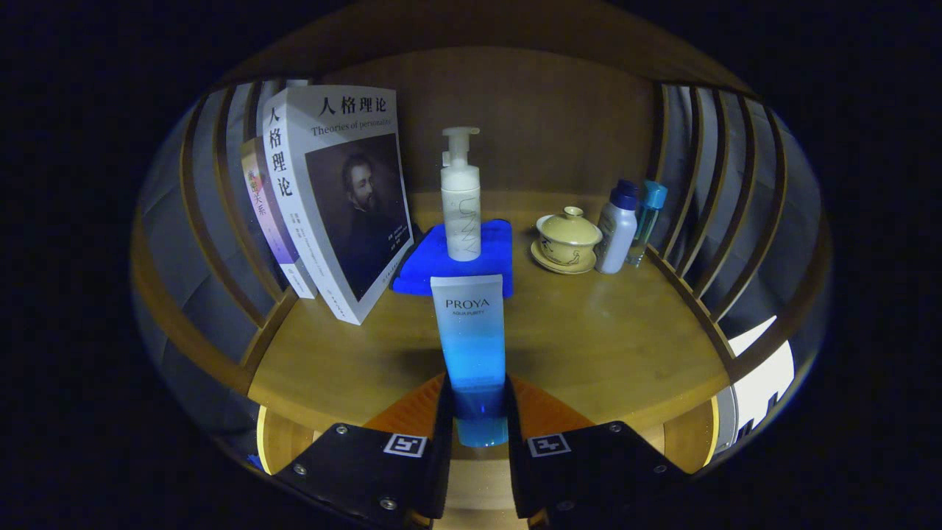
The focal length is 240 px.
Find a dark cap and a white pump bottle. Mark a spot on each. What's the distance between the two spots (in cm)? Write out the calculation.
Dark cap: at (625, 193), depth ≈ 22.4 cm
White pump bottle: at (461, 198), depth ≈ 23.8 cm
Offset across the image ≈ 18.7 cm
Depth offset = 23.8 - 22.4 = 1.4 cm
Total distance = √(offset across the image² + depth offset²) = √(18.7² + 1.4²) = 18.8 cm
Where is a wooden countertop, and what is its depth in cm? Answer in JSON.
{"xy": [589, 347], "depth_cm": 20.6}
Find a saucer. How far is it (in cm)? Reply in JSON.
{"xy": [564, 268], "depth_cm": 28.0}
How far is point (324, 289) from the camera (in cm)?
19.5
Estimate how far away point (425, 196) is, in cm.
34.1
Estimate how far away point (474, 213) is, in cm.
25.6
